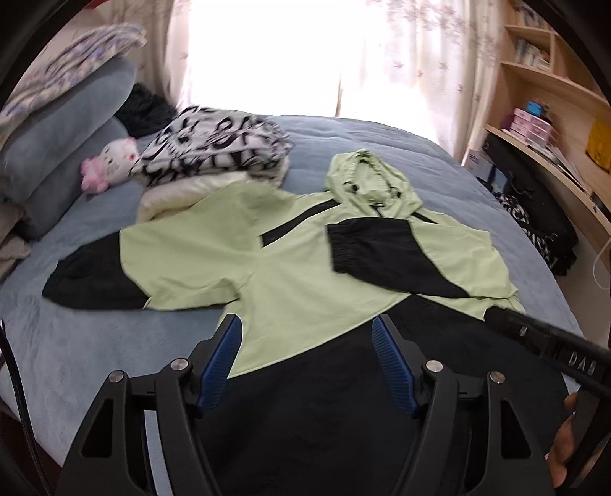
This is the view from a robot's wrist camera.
- Which is the closer of the two, the spot at (204,289) or the blue bed at (401,140)? Tell me briefly.
- The spot at (204,289), it seems.
- What distance separates the spot at (273,86) from the camera? Answer in a sentence.
- I'd estimate 100.4 centimetres.
- For this image, is the spot at (450,363) less than 10 centimetres away from the camera? Answer yes or no.
- no
- Pick the nearer of the spot at (244,138) and the spot at (377,405). Answer in a sentence.
- The closer one is the spot at (377,405).
